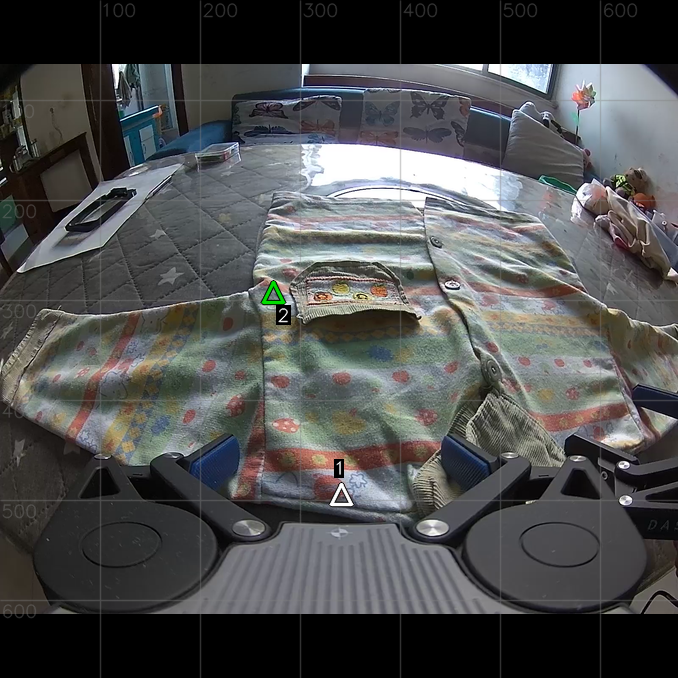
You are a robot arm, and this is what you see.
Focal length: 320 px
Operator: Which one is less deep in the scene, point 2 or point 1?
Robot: Point 1
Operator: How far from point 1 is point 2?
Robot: Approx. 138 millimetres
